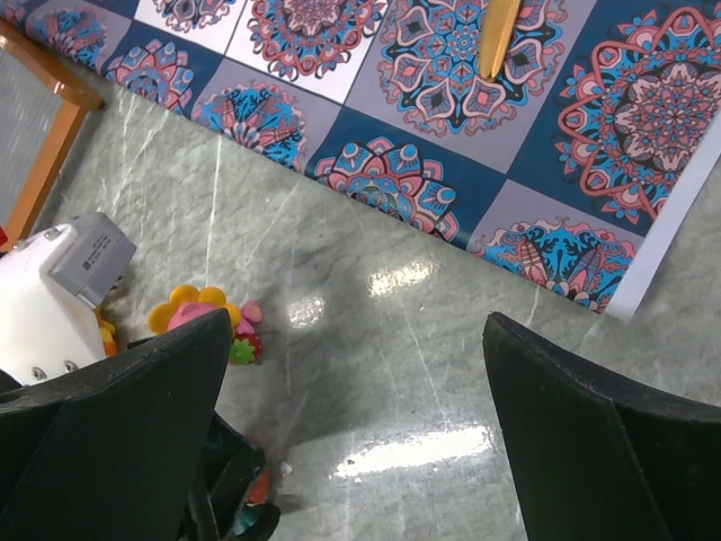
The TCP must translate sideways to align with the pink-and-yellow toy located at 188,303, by 0.105 m to the left.
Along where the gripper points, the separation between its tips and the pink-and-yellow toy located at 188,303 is 0.073 m.
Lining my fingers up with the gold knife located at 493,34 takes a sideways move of 0.073 m to the right.
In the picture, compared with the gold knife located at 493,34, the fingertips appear lower.
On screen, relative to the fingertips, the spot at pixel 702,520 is lower.
